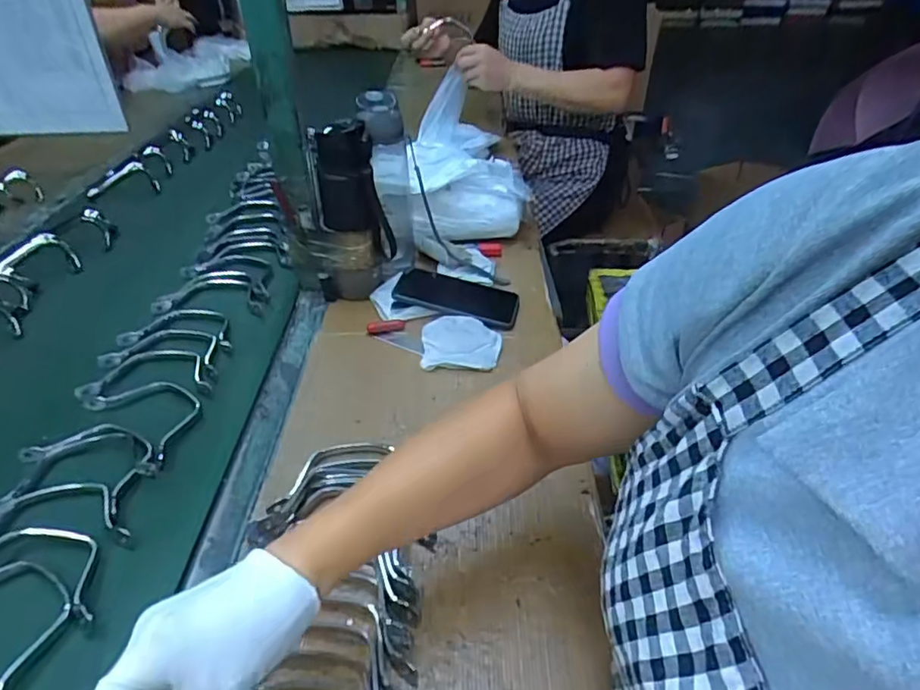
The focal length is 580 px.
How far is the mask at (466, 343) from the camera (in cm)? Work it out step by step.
Opposite edges: (422, 343), (502, 343)
True size across the view: about 10.1 cm
Apparent size = 502 - 422 = 80 px
Distance = focal length * true size / apparent size = 580 * 10.1 / 80 = 73.2 cm
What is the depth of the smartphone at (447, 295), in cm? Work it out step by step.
Opposite edges: (396, 283), (518, 313)
True size across the view: about 17.0 cm
Apparent size = sqrt((518 - 396)^2 + (313 - 283)^2) = 126 px
Distance = focal length * true size / apparent size = 580 * 17.0 / 126 = 78.3 cm
